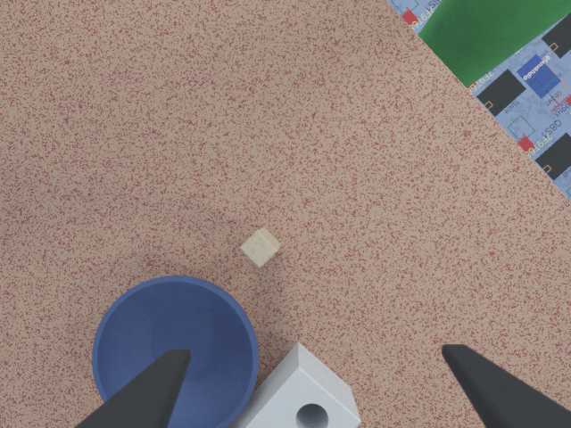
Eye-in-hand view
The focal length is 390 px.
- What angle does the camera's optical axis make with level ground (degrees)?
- 89°.
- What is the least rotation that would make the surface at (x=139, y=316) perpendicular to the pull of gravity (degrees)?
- 42°.
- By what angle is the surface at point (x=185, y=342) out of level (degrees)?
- 0°.
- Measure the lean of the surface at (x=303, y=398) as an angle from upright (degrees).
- 90°.
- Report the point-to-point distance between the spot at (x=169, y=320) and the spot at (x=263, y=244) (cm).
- 10.2 cm.
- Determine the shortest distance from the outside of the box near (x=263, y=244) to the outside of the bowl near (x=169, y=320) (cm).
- 2.8 cm.
